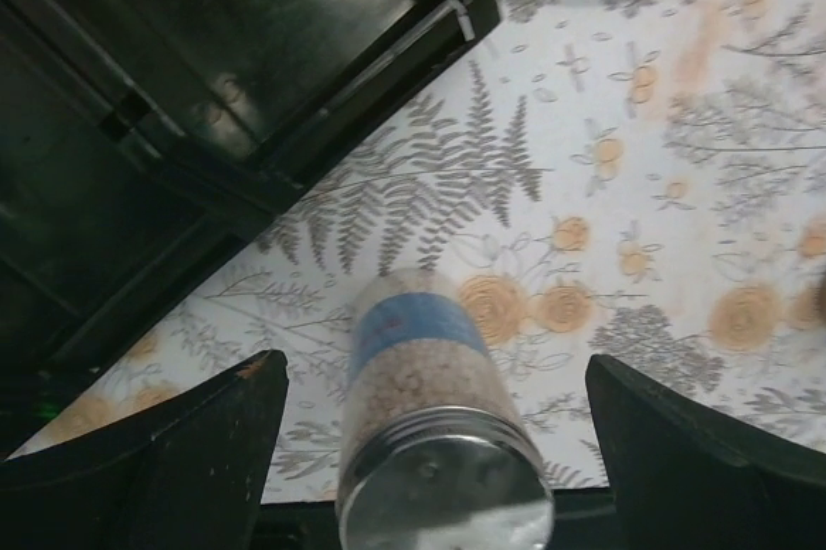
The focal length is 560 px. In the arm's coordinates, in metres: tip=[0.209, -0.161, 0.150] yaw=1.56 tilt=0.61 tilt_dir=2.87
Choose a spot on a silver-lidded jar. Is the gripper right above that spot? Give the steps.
Silver-lidded jar: at (444, 501)
Where the gripper would land: (391, 261)
Gap right in the image ≈ -0.002 m
Gap up in the image ≈ -0.028 m
Image right, in the arm's axes = (cos(yaw), sin(yaw)) = (cos(1.56), sin(1.56)) = (0.011, 1.000)
Image up, in the arm's axes = (-sin(yaw), cos(yaw)) = (-1.000, 0.011)
Move = gap right * image right + gap up * image up = -0.002 * (0.011, 1.000) + (-0.028) * (-1.000, 0.011) = (0.028, -0.002) m
Goal = tip + move = (0.209, -0.161) + (0.028, -0.002) = (0.237, -0.163) m
Length of the move = sqrt(0.028^2 + (-0.002)^2) = 0.028 m
Lined up (within 0.02 m)? 0.028 >= 0.02, so no
